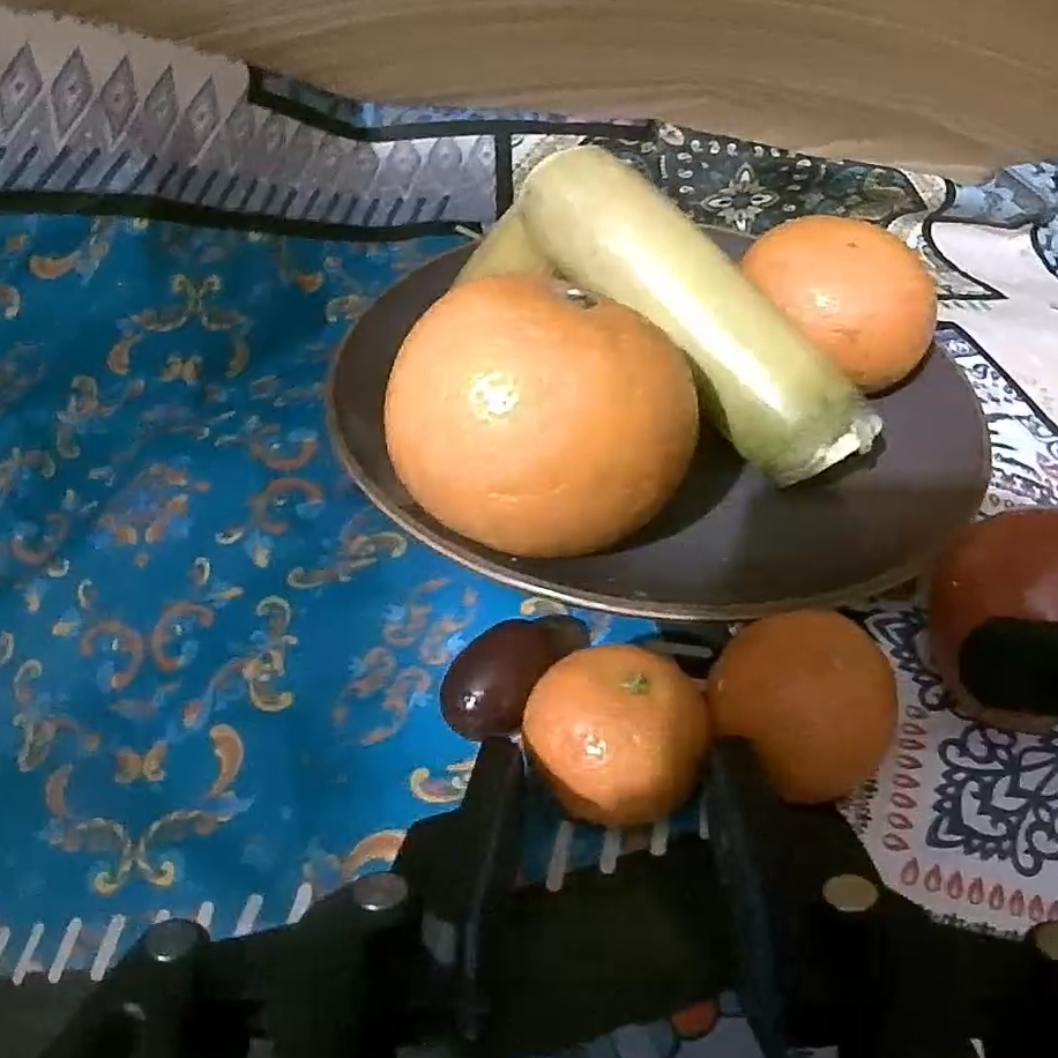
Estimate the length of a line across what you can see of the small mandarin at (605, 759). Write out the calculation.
Real span ≈ 3.2 cm
Edges: (584, 819), (645, 648)
Apparent span = √((645 − 584)² + (819 − 648)²) = 182 px
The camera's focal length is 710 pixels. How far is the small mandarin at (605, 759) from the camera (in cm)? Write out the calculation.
Distance = focal length × real span / apparent span = 710 × 3.2 / 182 = 12.5 cm
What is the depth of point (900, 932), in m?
0.067
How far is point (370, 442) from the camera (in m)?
0.168
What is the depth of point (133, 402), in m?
0.189
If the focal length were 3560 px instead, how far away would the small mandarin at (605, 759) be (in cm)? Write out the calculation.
Distance = focal length × real span / apparent span = 3560 × 3.2 / 182 = 62.6 cm
